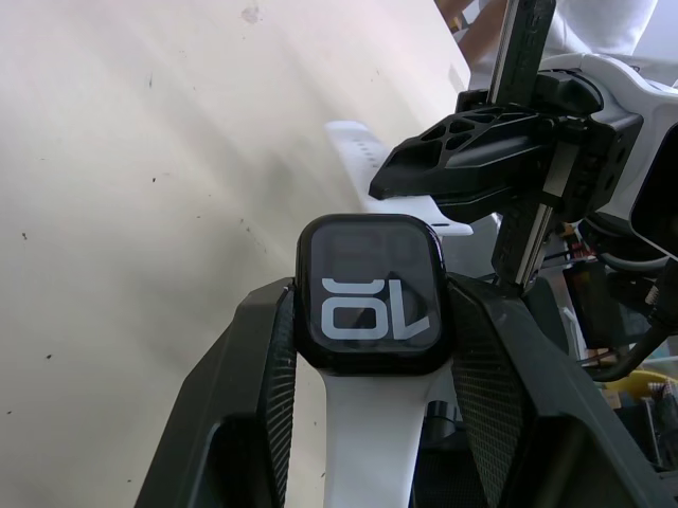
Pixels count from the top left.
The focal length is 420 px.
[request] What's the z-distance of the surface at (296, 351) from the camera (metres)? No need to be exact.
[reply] 0.09 m
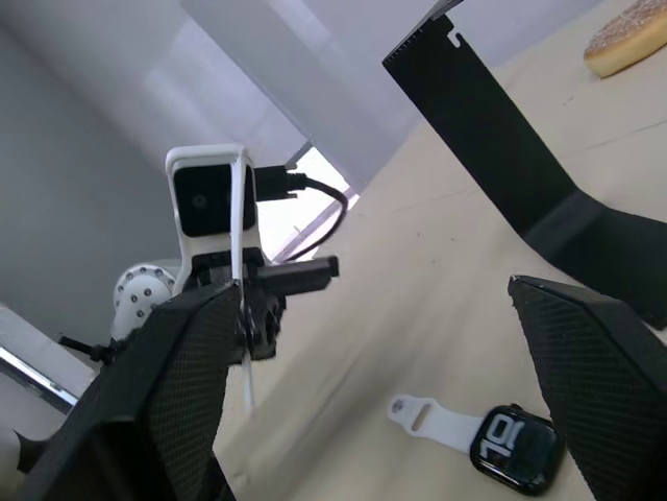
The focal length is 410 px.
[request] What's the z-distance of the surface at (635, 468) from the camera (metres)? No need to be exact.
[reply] 0.06 m
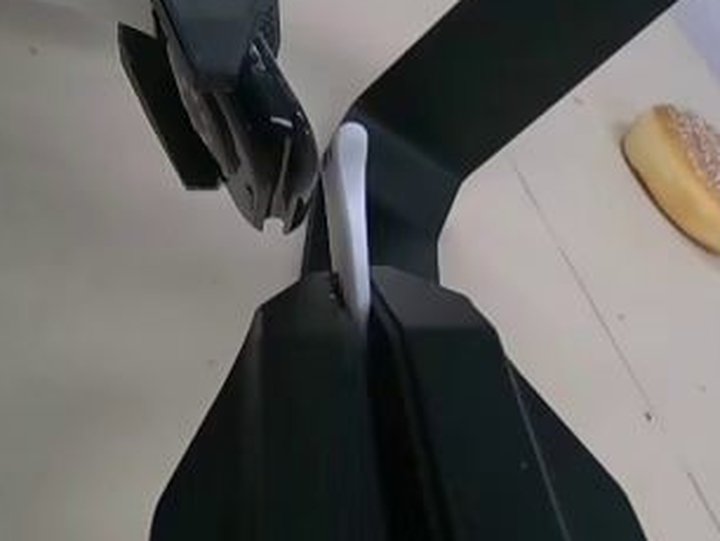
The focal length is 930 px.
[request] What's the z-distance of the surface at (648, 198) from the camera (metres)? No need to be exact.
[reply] 0.53 m
